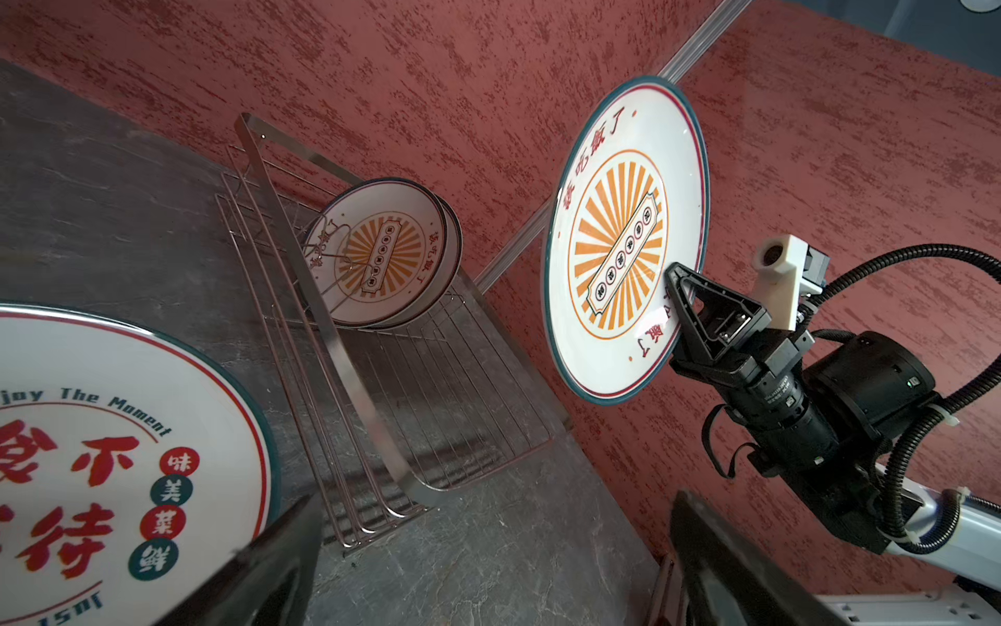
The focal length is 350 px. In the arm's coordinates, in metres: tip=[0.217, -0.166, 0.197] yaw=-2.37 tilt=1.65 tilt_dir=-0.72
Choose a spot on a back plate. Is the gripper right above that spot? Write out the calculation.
Back plate: at (456, 244)
Spot straight below the gripper: below the image
Gap right in the image ≈ -0.035 m
Gap up in the image ≈ 0.337 m
Image right, in the arm's axes = (cos(yaw), sin(yaw)) = (cos(-2.37), sin(-2.37)) = (-0.717, -0.697)
Image up, in the arm's axes = (-sin(yaw), cos(yaw)) = (0.697, -0.717)
Move = gap right × image right + gap up × image up = -0.035 × (-0.717, -0.697) + 0.337 × (0.697, -0.717) = (0.260, -0.217) m
Target = tip + move = (0.217, -0.166) + (0.260, -0.217) = (0.477, -0.383) m
Distance to move = √(0.260² + (-0.217)²) = 0.339 m
Lined up (within 0.02 m)? 0.339 ≥ 0.02, so no
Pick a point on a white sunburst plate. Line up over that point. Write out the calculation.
White sunburst plate: at (623, 238)
Spot straight below the gripper: below the image
Gap right in the image ≈ 0.038 m
Gap up in the image ≈ 0.174 m
Image right, in the arm's axes = (cos(yaw), sin(yaw)) = (cos(-2.37), sin(-2.37)) = (-0.717, -0.697)
Image up, in the arm's axes = (-sin(yaw), cos(yaw)) = (0.697, -0.717)
Move = gap right × image right + gap up × image up = 0.038 × (-0.717, -0.697) + 0.174 × (0.697, -0.717) = (0.094, -0.151) m
Target = tip + move = (0.217, -0.166) + (0.094, -0.151) = (0.311, -0.317) m
Distance to move = √(0.094² + (-0.151)²) = 0.178 m
Already lined up (within 0.02 m)? 0.178 ≥ 0.02, so no
